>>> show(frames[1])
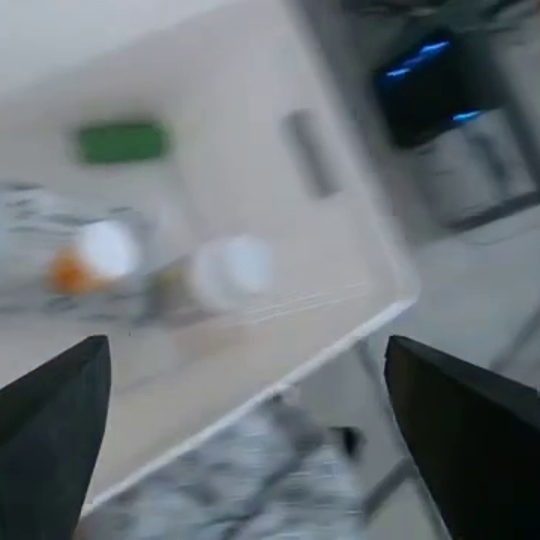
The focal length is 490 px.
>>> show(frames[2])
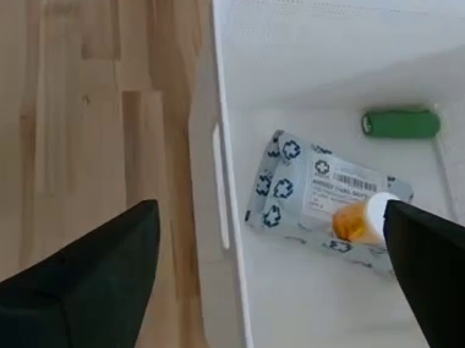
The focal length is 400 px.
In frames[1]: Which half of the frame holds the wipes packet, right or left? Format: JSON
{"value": "left"}
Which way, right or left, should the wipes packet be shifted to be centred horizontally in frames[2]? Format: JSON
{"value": "left"}
